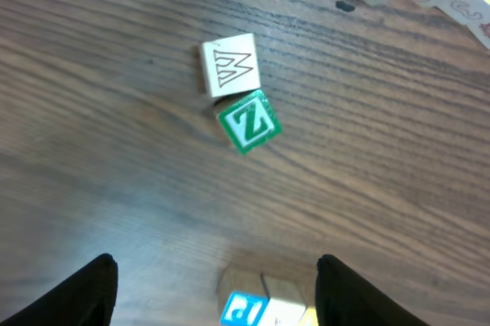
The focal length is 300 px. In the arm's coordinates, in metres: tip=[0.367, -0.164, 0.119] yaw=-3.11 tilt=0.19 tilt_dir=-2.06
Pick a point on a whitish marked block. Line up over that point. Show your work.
Whitish marked block: pixel (228, 54)
Where the gripper would land: (194, 163)
Gap right in the image ≈ 0.017 m
Gap up in the image ≈ 0.070 m
Image right, in the arm's axes = (cos(yaw), sin(yaw)) = (cos(-3.11), sin(-3.11)) = (-1.000, -0.032)
Image up, in the arm's axes = (-sin(yaw), cos(yaw)) = (0.032, -1.000)
Move = gap right * image right + gap up * image up = 0.017 * (-1.000, -0.032) + 0.070 * (0.032, -1.000) = (-0.015, -0.071) m
Target = tip + move = (0.367, -0.164) + (-0.015, -0.071) = (0.352, -0.235) m
Distance to move = sqrt((-0.015)^2 + (-0.071)^2) = 0.073 m
Lined up to begin with (within 0.02 m)? 0.073 >= 0.02, so no
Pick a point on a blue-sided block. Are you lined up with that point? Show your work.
Blue-sided block: pixel (245, 308)
Where the gripper would land: (194, 163)
Gap right in the image ≈ 0.035 m
Gap up in the image ≈ -0.104 m
Image right, in the arm's axes = (cos(yaw), sin(yaw)) = (cos(-3.11), sin(-3.11)) = (-1.000, -0.032)
Image up, in the arm's axes = (-sin(yaw), cos(yaw)) = (0.032, -1.000)
Move = gap right * image right + gap up * image up = 0.035 * (-1.000, -0.032) + (-0.104) * (0.032, -1.000) = (-0.038, 0.103) m
Target = tip + move = (0.367, -0.164) + (-0.038, 0.103) = (0.329, -0.061) m
Distance to move = sqrt((-0.038)^2 + 0.103^2) = 0.110 m
Lined up (within 0.02 m)? 0.110 >= 0.02, so no
